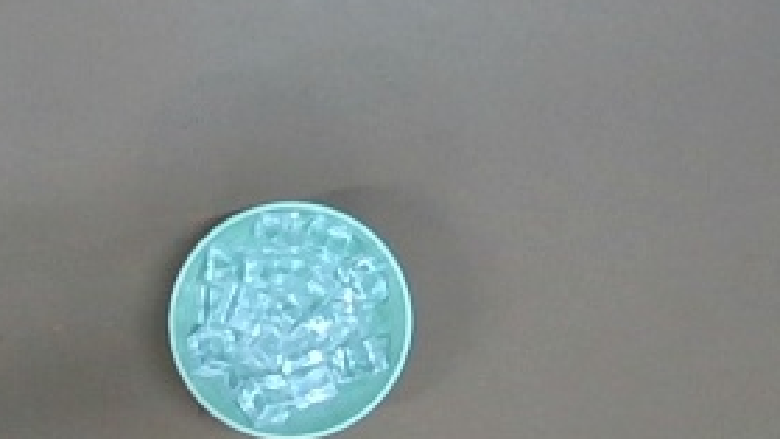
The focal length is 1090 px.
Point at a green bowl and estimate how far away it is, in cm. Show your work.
Location: (390, 320)
Edge pixels: (169, 321), (412, 321)
Span in the image = 412 - 169 = 243 px
True span ≈ 13.5 cm
Distance = focal length × true span / span in the image = 1090 × 13.5 / 243 = 60.6 cm
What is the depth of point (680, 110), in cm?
64.6
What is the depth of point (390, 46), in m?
0.64
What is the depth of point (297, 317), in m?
0.61
